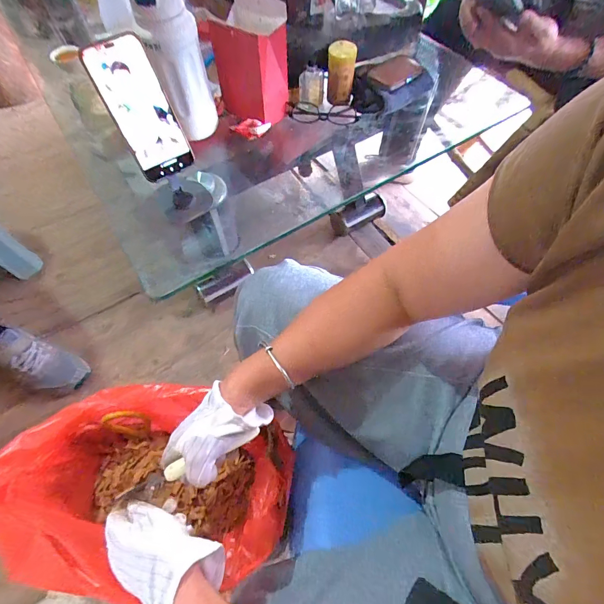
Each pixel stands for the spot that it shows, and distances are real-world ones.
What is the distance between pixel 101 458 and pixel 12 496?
0.399 feet

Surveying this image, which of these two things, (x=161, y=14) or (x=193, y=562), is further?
(x=161, y=14)

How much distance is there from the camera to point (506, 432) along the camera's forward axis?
251 millimetres

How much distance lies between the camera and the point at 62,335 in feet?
3.05

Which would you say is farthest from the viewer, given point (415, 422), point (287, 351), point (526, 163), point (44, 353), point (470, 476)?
point (44, 353)

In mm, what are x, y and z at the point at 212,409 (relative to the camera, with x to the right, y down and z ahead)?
(-93, 112, 359)

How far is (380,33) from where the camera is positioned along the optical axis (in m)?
0.64

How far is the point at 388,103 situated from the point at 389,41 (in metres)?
0.15

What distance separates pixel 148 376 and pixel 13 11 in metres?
1.86

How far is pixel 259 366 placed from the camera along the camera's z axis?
37.8 centimetres

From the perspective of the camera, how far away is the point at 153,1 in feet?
1.40

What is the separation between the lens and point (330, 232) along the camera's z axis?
1070 millimetres

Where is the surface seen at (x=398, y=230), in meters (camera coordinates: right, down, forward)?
(0.318, -0.236, 1.144)

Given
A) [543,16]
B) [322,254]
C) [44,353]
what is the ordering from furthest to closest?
[322,254], [44,353], [543,16]

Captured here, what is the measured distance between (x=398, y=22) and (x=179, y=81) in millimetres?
437

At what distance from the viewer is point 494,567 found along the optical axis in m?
0.27

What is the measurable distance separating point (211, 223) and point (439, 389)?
446 millimetres

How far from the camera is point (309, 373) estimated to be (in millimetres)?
415

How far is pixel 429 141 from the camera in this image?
1.10 meters

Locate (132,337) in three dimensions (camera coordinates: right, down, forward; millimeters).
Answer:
(-468, 98, 953)

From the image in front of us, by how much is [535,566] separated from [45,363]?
0.97 m

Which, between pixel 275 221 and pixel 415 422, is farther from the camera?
pixel 275 221
